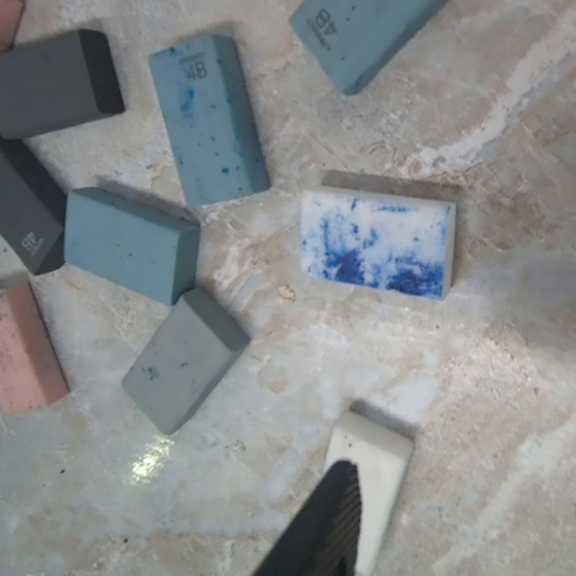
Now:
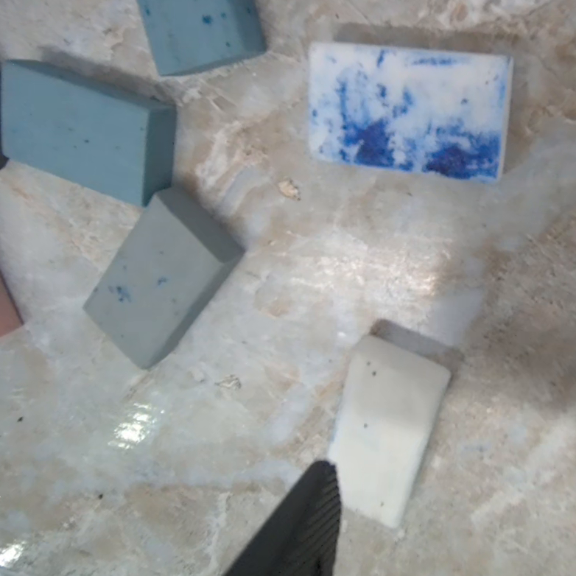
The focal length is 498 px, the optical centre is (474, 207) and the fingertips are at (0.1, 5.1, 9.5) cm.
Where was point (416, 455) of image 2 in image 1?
[385, 513]
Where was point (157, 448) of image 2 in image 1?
[175, 500]
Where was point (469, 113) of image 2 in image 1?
[419, 247]
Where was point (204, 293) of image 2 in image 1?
[217, 374]
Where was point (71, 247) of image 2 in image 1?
[112, 330]
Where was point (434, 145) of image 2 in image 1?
[394, 270]
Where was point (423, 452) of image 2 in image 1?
[391, 510]
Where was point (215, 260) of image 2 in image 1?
[226, 350]
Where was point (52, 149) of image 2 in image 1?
[103, 258]
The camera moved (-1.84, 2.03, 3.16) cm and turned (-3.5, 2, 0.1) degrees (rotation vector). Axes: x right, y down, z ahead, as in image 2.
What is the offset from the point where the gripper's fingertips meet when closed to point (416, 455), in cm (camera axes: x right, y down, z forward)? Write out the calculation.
Match in image 1: (385, 513)
Lens distortion: small
With the camera's turn undone = (385, 513) rotated by (3.5, -2, -0.1) degrees = (371, 475)
Disparity in x = 371 - 416 = -45 px
Pixels from centre = 371 - 474 = -103 px
Depth = (focal length * move right - pixels from centre * move ahead) / disparity = (498 * (-1.84) - (-103) * 3.16) / (-45) = (-916.32 - (-325.48)) / (-45) = -590.84 / (-45) = 13.1 cm
Right of the camera ≈ -1.5 cm
Down from the camera ≈ 6.1 cm
Offset = (right, down, depth) - fingertips = (-1.5, 6.1, 13.1) - (0.1, 5.1, 9.5) = (-1.6, 1.0, 3.6) cm
Between the fingers? no
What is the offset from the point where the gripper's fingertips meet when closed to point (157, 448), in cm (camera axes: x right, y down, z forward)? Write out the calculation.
Match in image 1: (175, 500)
Lens distortion: small, but non-square pixels can throw off triangulation
Depth by eye ≈ 15.8 cm
Right of the camera ≈ -10.0 cm
Down from the camera ≈ 7.2 cm
Offset = (right, down, depth) - fingertips = (-10.0, 7.2, 15.8) - (0.1, 5.1, 9.5) = (-10.1, 2.1, 6.3) cm
Between the fingers? no
